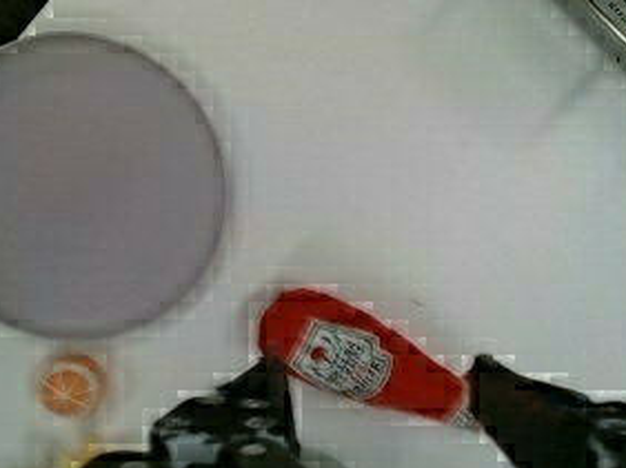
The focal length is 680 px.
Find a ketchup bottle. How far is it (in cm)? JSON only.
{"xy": [358, 360], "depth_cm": 54.2}
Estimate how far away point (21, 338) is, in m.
0.560
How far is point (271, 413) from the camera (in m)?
0.126
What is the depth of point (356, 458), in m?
0.575
